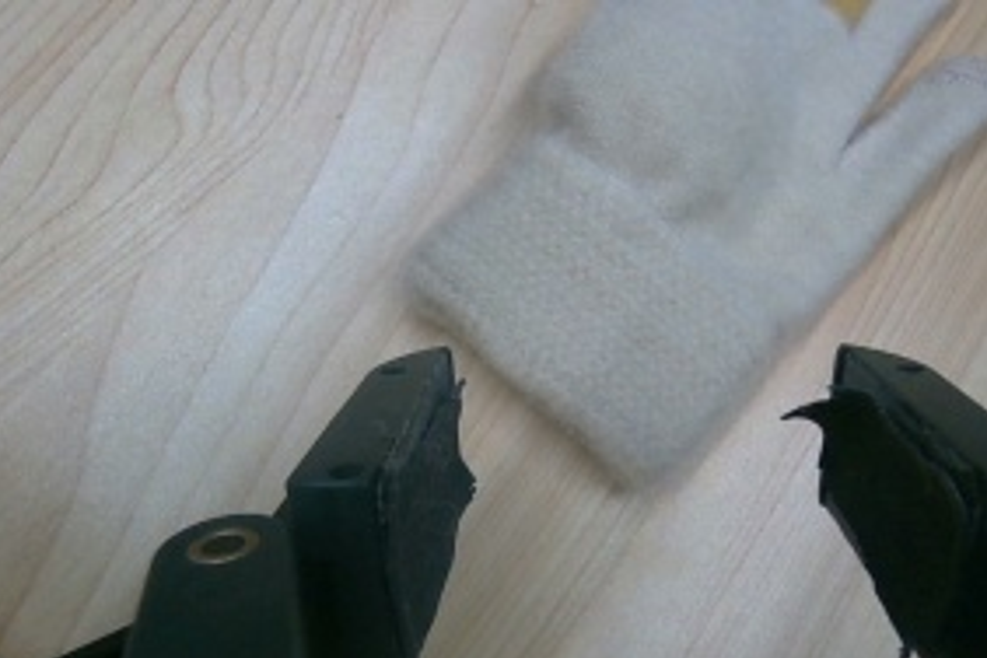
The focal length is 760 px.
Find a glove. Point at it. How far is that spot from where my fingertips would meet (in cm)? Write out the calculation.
Where the fingertips would meet: at (629, 387), depth ≈ 10.8 cm
Glove: at (694, 211), depth ≈ 17.7 cm
Ahead = object depth - fingertip depth = 17.7 - 10.8 = 6.9 cm
Right of the fingertips ≈ 1.8 cm
Down from the fingertips ≈ -4.4 cm
Total distance = sqrt(ahead^2 + right^2 + down^2) = sqrt(6.9^2 + 1.8^2 + (-4.4)^2) = 8.4 cm
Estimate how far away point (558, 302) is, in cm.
16.6
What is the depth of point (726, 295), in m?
0.177
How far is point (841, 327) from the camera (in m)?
0.198
